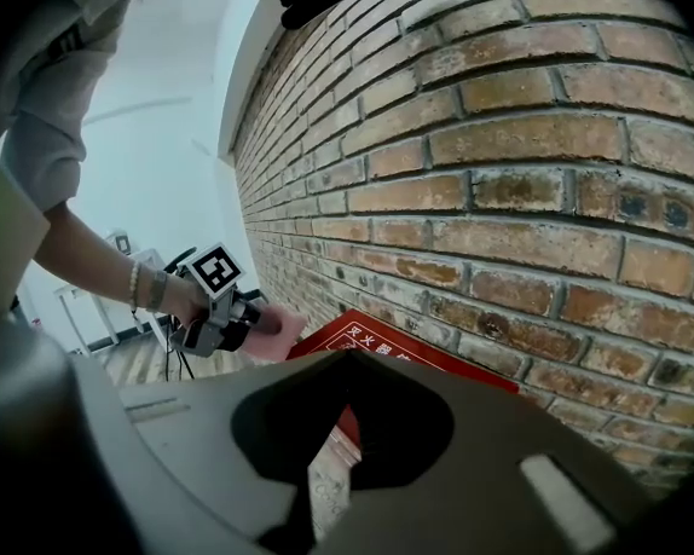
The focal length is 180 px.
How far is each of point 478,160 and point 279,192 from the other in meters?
0.67

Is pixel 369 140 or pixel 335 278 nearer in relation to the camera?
pixel 369 140

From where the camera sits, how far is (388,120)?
0.742ft

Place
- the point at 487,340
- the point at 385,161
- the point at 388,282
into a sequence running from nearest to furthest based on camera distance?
the point at 487,340
the point at 385,161
the point at 388,282

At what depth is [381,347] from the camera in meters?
0.31

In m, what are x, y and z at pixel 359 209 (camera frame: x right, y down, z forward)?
(0.025, -0.135, 0.348)

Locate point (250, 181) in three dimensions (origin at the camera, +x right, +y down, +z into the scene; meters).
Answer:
(-0.604, -0.586, 0.978)

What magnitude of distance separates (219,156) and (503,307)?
2.03m

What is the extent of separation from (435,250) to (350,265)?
0.22 m

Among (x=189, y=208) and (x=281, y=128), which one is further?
(x=189, y=208)

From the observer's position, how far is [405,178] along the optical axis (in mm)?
248

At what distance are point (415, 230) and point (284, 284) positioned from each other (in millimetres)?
822

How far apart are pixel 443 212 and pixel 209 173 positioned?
6.175ft

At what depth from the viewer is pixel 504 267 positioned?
0.600 feet

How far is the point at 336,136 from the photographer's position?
324 millimetres

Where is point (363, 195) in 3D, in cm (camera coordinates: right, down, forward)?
(3.1, -15.7, 32.8)

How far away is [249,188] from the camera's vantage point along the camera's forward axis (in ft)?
3.37

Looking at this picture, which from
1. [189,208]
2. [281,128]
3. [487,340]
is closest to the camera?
[487,340]

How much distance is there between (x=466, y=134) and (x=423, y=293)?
0.24 m

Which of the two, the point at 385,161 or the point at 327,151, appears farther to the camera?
the point at 327,151

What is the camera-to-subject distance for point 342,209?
15.33 inches

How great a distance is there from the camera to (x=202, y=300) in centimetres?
22.5

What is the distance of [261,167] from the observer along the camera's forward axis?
744 millimetres
